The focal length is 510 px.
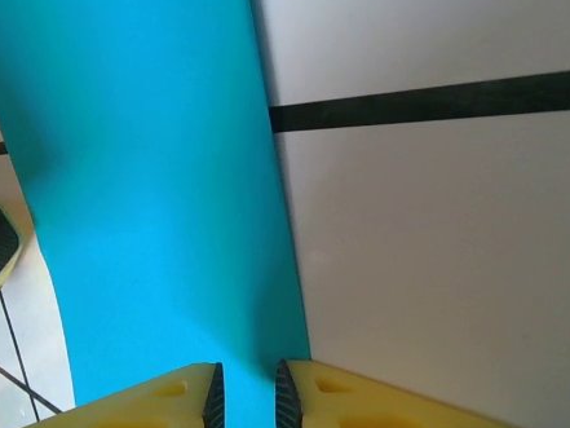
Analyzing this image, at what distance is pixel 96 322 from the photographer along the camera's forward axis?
0.139 metres

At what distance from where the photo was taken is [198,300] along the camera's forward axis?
0.342 feet

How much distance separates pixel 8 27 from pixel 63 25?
0.094ft

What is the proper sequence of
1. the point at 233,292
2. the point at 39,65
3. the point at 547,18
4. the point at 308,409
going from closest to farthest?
the point at 547,18
the point at 308,409
the point at 233,292
the point at 39,65

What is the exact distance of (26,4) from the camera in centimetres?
11.2

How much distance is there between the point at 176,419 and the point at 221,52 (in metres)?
0.055

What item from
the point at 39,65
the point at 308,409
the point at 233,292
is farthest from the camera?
the point at 39,65

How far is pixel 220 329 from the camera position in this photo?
10.2 centimetres

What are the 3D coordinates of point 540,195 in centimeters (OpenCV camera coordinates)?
(2.8, -0.2, 5.8)

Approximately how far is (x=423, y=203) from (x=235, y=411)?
0.065 m

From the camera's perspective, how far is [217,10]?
0.254 ft

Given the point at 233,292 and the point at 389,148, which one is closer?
the point at 389,148

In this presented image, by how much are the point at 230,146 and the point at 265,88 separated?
0.012m

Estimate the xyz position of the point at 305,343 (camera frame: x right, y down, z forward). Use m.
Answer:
(0.003, 0.022, 0.089)

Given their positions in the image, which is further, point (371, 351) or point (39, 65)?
point (39, 65)

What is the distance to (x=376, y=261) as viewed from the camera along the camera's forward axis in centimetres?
7.5

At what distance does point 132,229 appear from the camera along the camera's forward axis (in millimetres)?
112

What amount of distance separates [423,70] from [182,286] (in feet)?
0.218

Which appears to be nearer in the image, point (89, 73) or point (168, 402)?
point (168, 402)

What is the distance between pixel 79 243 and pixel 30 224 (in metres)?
0.033

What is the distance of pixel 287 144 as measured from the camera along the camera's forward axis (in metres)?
0.079

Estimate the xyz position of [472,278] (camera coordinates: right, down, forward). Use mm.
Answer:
(24, 8, 67)

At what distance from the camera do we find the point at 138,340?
0.413 feet
